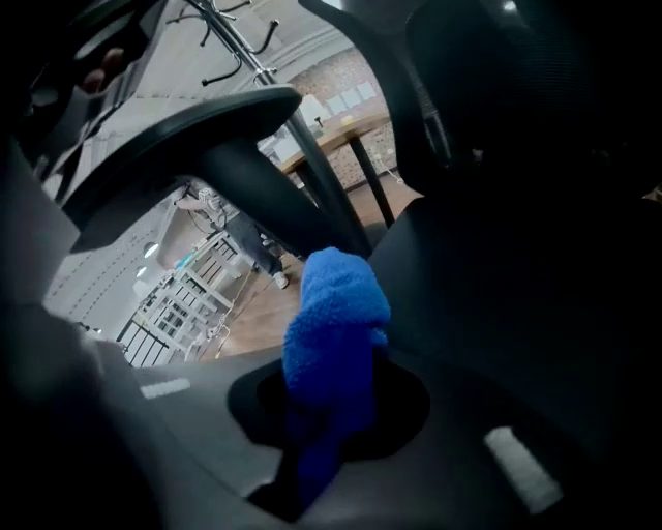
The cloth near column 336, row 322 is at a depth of 2.6 inches.
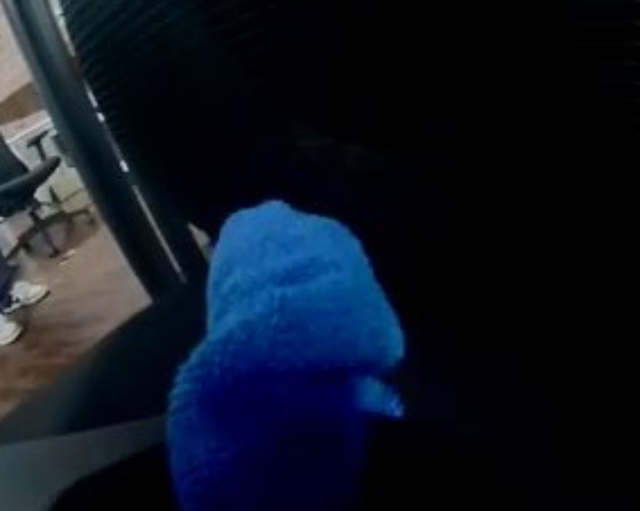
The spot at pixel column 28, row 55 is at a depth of 9.3 inches.
